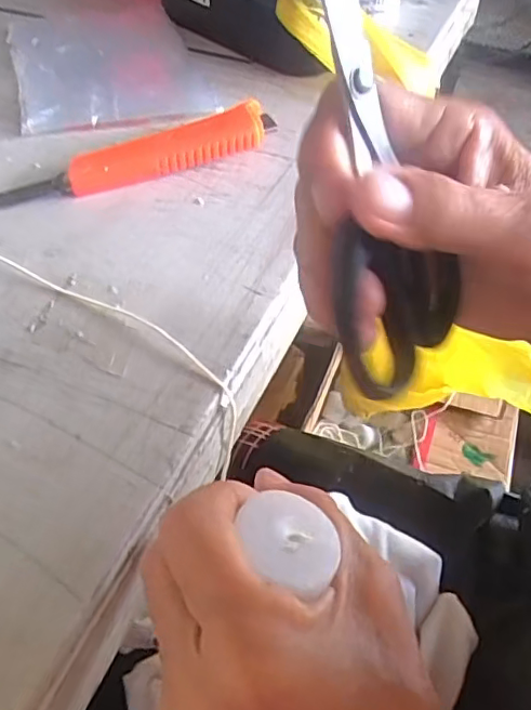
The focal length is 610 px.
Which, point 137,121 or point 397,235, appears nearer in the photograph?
point 397,235

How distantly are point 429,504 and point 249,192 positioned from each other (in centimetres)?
24.2

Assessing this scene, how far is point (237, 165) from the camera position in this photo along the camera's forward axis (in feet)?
1.29

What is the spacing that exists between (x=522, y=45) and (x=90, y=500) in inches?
46.41

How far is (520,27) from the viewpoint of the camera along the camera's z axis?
3.330 feet

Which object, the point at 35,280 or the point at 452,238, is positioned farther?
the point at 35,280

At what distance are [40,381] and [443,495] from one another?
0.904ft

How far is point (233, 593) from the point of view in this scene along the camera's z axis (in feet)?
0.54

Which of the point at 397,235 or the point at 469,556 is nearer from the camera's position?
the point at 397,235

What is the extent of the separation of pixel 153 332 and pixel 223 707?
176 millimetres

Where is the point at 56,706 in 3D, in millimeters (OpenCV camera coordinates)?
(-70, 119, 218)

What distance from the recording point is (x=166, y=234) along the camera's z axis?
345 mm

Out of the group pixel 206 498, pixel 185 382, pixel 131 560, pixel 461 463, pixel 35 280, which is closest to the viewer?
pixel 206 498

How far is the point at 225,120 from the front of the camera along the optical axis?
38.2 cm

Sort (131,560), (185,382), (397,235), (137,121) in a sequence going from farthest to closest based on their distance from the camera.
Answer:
(137,121) → (185,382) → (131,560) → (397,235)

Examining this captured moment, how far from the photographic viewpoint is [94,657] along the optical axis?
9.14 inches

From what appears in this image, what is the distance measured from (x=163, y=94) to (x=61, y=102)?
7.1 cm

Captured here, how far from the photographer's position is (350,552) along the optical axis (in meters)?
0.19

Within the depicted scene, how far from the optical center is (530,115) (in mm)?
1617

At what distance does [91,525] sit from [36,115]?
30.3 cm

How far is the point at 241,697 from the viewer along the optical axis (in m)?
0.16

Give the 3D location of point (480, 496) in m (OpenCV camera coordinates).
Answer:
(0.148, 0.097, 0.415)

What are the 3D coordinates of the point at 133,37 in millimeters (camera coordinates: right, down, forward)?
(-111, -267, 508)
